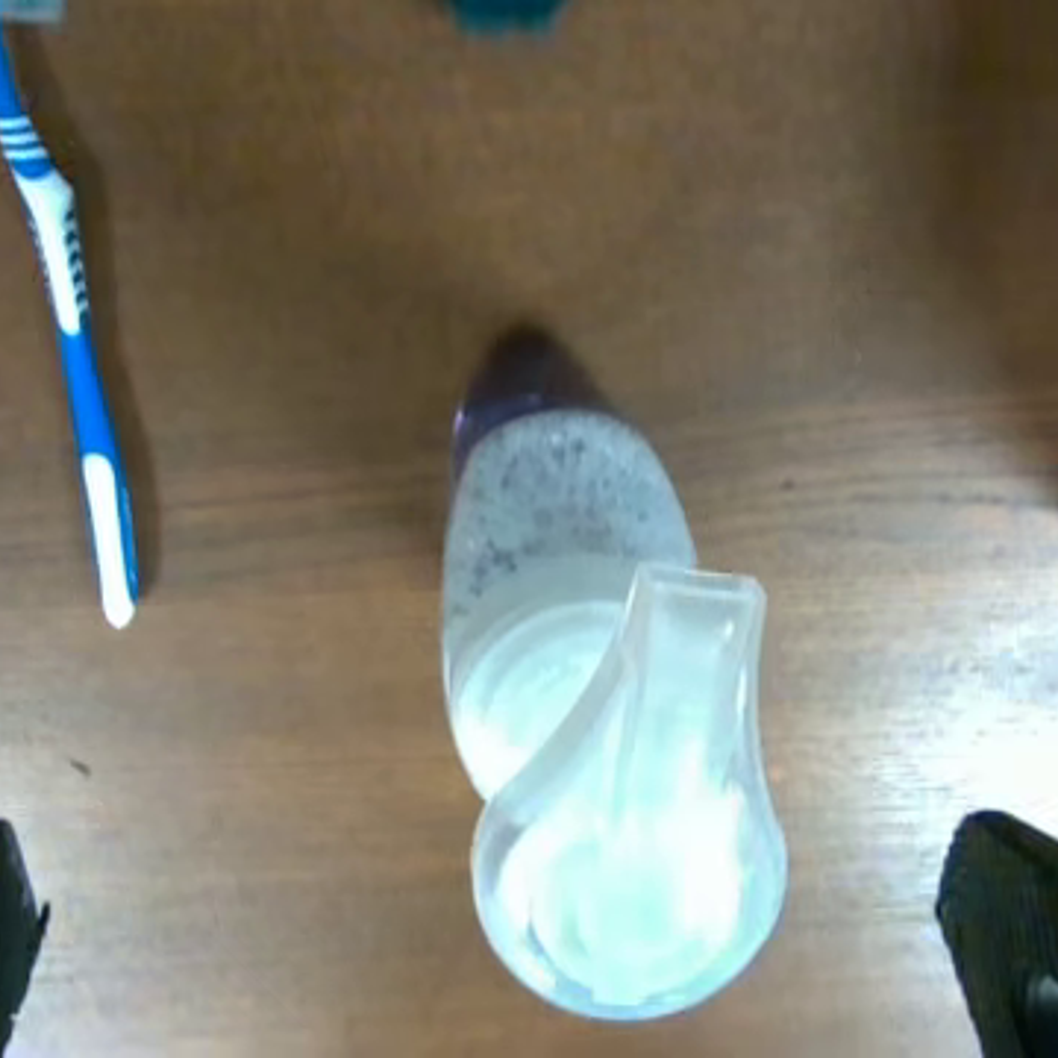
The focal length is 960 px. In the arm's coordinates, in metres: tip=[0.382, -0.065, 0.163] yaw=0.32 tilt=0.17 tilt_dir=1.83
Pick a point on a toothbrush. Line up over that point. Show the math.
Toothbrush: pixel (42, 186)
Where the gripper would land: (489, 795)
Error right in the picture: about -0.107 m
Error up in the picture: about 0.073 m
Picture right, in the arm's axes = (cos(yaw), sin(yaw)) = (cos(0.32), sin(0.32)) = (0.949, 0.315)
Picture up, in the arm's axes = (-sin(yaw), cos(yaw)) = (-0.315, 0.949)
Move = error right * picture right + error up * picture up = -0.107 * (0.949, 0.315) + 0.073 * (-0.315, 0.949) = (-0.125, 0.036) m
Target = tip + move = (0.382, -0.065) + (-0.125, 0.036) = (0.257, -0.029) m
Length of the move = sqrt((-0.125)^2 + 0.036^2) = 0.130 m
Lined up already (within 0.02 m)? 0.130 >= 0.02, so no
